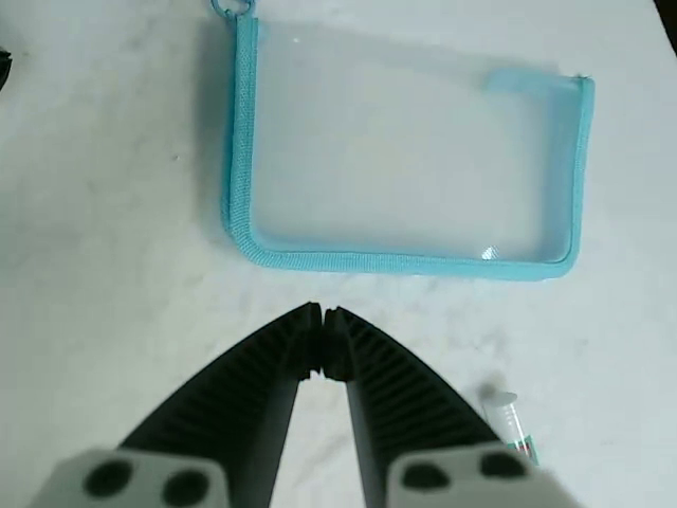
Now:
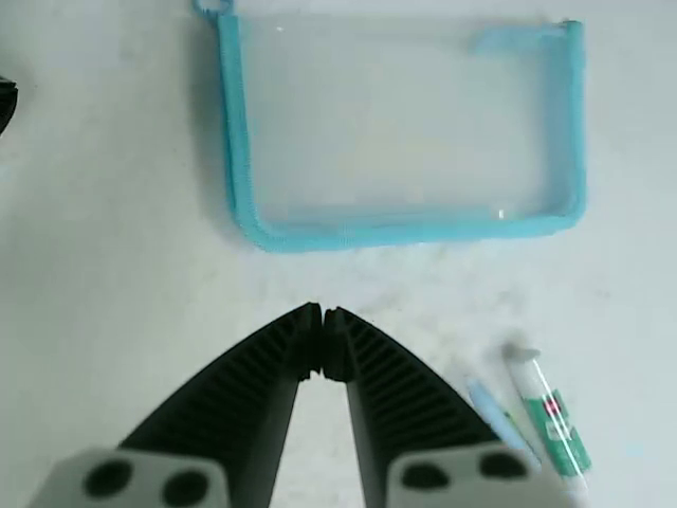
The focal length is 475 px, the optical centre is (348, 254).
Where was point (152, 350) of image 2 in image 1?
[121, 353]
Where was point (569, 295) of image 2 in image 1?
[550, 344]
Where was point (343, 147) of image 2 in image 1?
[346, 167]
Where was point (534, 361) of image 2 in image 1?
[511, 404]
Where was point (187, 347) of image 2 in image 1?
[158, 354]
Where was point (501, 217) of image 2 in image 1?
[494, 258]
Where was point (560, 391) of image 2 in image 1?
[532, 437]
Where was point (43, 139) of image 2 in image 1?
[35, 116]
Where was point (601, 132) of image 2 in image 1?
[598, 187]
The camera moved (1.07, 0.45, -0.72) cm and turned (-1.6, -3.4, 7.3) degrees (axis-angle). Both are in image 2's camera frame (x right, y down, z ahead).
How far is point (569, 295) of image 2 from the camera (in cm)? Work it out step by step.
In image 1: (550, 344)
Lens distortion: small
With the camera's turn undone = (550, 344) rotated by (1.6, 3.4, -7.3) degrees = (593, 304)
Shift in x = 593 - 569 = 24 px
Pixels from centre = 593 - 348 = 245 px
Depth = (focal length * move right - pixels from centre * move ahead) / shift = (475 * 1.07 - 245 * (-0.72)) / 24 = (508.25 - (-176.4)) / 24 = 684.65 / 24 = 28.5 cm
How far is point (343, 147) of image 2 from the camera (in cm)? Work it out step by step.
In image 1: (346, 167)
Lens distortion: small
With the camera's turn undone = (346, 167) rotated by (1.6, 3.4, -7.3) degrees = (362, 152)
Shift in x = 362 - 343 = 19 px
Pixels from centre = 362 - 348 = 14 px
Depth = (focal length * move right - pixels from centre * move ahead) / shift = (475 * 1.07 - 14 * (-0.72)) / 19 = (508.25 - (-10.08)) / 19 = 518.33 / 19 = 27.3 cm
